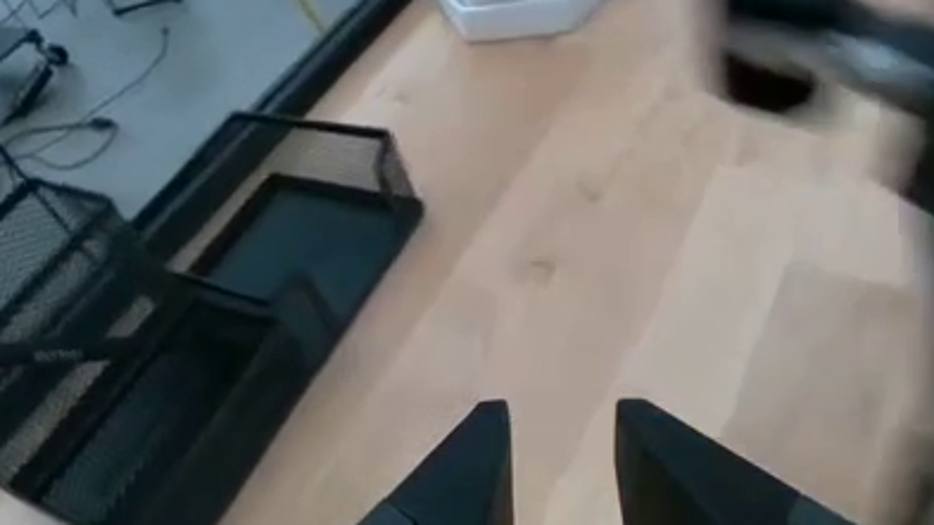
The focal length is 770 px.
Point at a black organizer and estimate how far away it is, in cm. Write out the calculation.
Location: (96, 374)
Edge pixels: (13, 193), (302, 389)
Apparent size = sqrt((302 - 13)**2 + (389 - 193)**2) = 349 px
Real size ~ 13.9 cm
Depth = focal length * real size / apparent size = 770 * 13.9 / 349 = 30.7 cm
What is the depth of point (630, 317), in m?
0.322
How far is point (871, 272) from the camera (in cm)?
30.7
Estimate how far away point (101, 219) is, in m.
0.307
